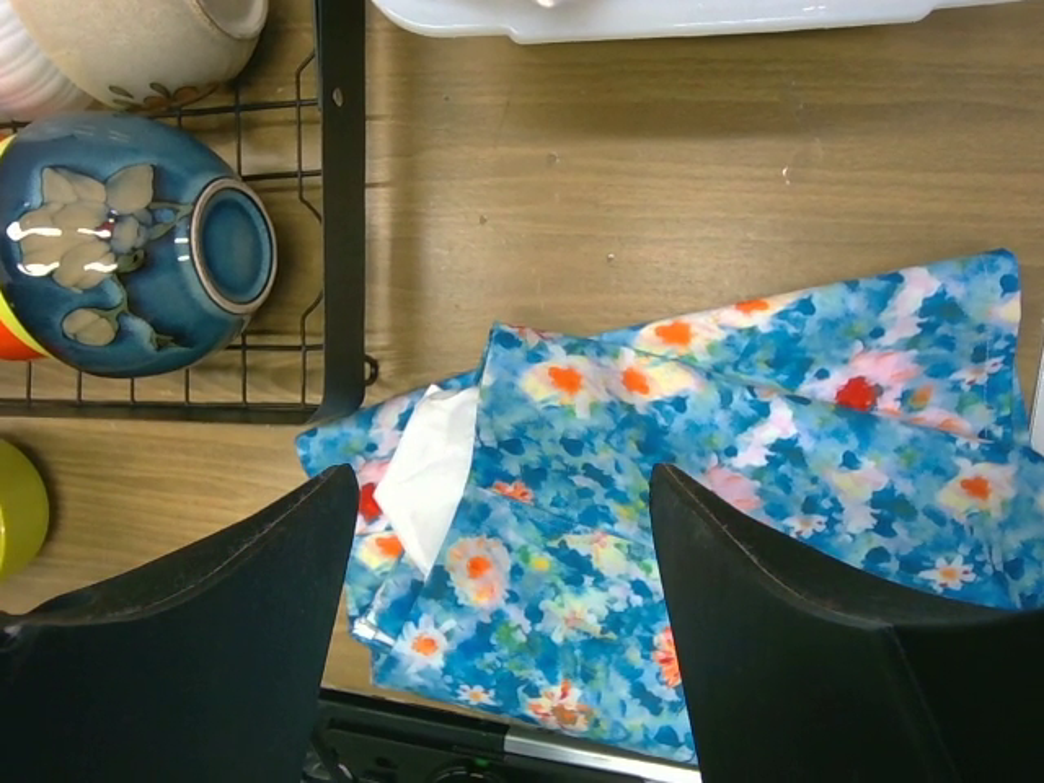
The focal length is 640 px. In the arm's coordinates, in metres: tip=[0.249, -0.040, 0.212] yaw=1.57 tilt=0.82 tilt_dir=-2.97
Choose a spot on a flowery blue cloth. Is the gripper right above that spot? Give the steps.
Flowery blue cloth: at (850, 411)
Spot straight below the gripper: (576, 411)
Error right in the picture ≈ 0.132 m
Error up in the picture ≈ -0.001 m
Picture right, in the arm's axes = (cos(yaw), sin(yaw)) = (cos(1.57), sin(1.57)) = (0.001, 1.000)
Picture up, in the arm's axes = (-sin(yaw), cos(yaw)) = (-1.000, 0.001)
Move = error right × picture right + error up × picture up = 0.132 × (0.001, 1.000) + (-0.001) × (-1.000, 0.001) = (0.001, 0.132) m
Target = tip + move = (0.249, -0.040) + (0.001, 0.132) = (0.250, 0.092) m
Length of the move = √(0.001² + 0.132²) = 0.132 m
Lined up (within 0.02 m)? 0.132 ≥ 0.02, so no
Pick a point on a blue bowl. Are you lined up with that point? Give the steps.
Blue bowl: at (139, 248)
Spot straight below the gripper: (576, 411)
Error right in the picture ≈ -0.165 m
Error up in the picture ≈ 0.073 m
Picture right, in the arm's axes = (cos(yaw), sin(yaw)) = (cos(1.57), sin(1.57)) = (0.001, 1.000)
Picture up, in the arm's axes = (-sin(yaw), cos(yaw)) = (-1.000, 0.001)
Move = error right × picture right + error up × picture up = -0.165 × (0.001, 1.000) + 0.073 × (-1.000, 0.001) = (-0.073, -0.165) m
Target = tip + move = (0.249, -0.040) + (-0.073, -0.165) = (0.176, -0.205) m
Length of the move = √((-0.073)² + (-0.165)²) = 0.180 m
Lined up (within 0.02 m)? 0.180 ≥ 0.02, so no
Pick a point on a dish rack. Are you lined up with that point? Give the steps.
Dish rack: at (230, 387)
Spot straight below the gripper: (576, 411)
Error right in the picture ≈ -0.207 m
Error up in the picture ≈ 0.011 m
Picture right, in the arm's axes = (cos(yaw), sin(yaw)) = (cos(1.57), sin(1.57)) = (0.001, 1.000)
Picture up, in the arm's axes = (-sin(yaw), cos(yaw)) = (-1.000, 0.001)
Move = error right × picture right + error up × picture up = -0.207 × (0.001, 1.000) + 0.011 × (-1.000, 0.001) = (-0.011, -0.207) m
Target = tip + move = (0.249, -0.040) + (-0.011, -0.207) = (0.238, -0.247) m
Length of the move = √((-0.011)² + (-0.207)²) = 0.207 m
Lined up (within 0.02 m)? 0.207 ≥ 0.02, so no
